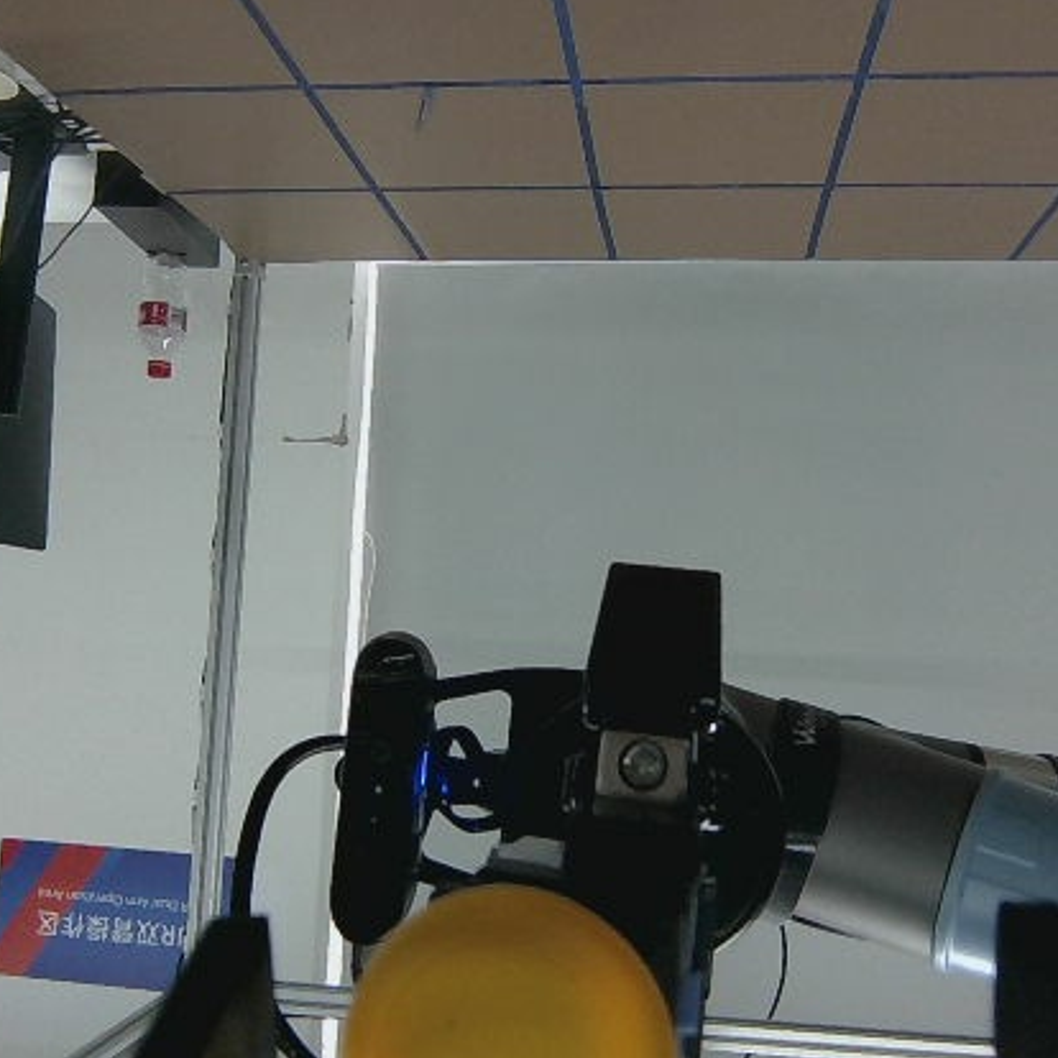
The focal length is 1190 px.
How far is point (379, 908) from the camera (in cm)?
33.7
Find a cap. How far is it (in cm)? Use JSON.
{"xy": [512, 1015], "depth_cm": 17.0}
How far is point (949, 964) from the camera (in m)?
0.42
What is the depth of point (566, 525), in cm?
261.7
